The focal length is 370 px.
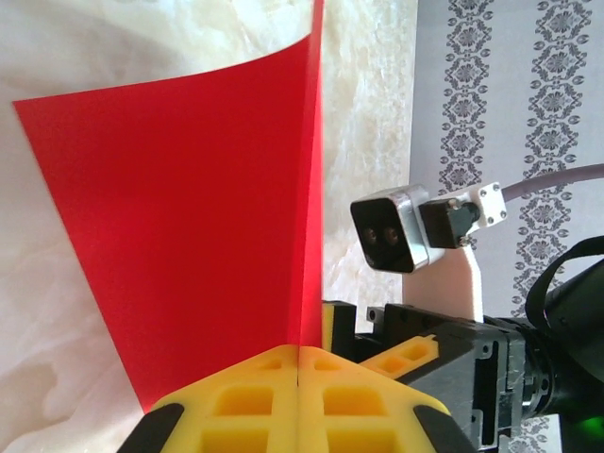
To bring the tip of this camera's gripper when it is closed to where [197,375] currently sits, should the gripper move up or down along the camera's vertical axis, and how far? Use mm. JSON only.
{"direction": "down", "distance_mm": 29}

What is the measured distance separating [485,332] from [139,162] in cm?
14.2

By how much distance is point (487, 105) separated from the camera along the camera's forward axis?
24.72 inches

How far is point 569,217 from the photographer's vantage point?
1.904 feet

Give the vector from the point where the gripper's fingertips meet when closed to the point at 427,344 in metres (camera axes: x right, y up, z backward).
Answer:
(0.044, -0.005, -0.033)

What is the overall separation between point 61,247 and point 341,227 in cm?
26.3

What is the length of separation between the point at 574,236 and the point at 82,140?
68.6 centimetres

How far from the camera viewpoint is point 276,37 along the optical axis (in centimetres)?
23.6

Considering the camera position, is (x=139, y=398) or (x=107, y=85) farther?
(x=139, y=398)

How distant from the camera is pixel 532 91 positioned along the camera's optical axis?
59.8 centimetres

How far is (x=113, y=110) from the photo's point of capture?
0.14m

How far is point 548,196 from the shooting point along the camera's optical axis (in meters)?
0.59

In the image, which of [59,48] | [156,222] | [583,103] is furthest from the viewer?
[583,103]

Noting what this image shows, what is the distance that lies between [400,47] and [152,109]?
464 millimetres

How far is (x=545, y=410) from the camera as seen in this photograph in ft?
0.59

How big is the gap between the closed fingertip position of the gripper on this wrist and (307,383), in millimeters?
23

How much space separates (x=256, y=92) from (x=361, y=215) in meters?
0.08

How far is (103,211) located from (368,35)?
13.96 inches

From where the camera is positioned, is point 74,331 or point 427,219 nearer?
point 74,331

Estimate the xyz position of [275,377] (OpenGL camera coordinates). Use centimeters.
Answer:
(-0.4, -3.0, -7.4)

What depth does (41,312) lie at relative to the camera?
124 mm

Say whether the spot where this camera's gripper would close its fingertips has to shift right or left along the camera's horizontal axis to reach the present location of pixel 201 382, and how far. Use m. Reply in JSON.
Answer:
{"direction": "left", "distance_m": 0.019}

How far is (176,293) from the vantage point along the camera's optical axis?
154 millimetres

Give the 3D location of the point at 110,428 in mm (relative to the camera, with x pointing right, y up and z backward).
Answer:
(-76, -82, -151)

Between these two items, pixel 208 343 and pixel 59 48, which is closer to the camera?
pixel 59 48

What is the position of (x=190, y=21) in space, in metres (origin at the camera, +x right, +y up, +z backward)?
(-0.049, 0.097, -0.172)

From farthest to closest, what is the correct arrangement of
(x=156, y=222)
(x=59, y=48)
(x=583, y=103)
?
1. (x=583, y=103)
2. (x=156, y=222)
3. (x=59, y=48)
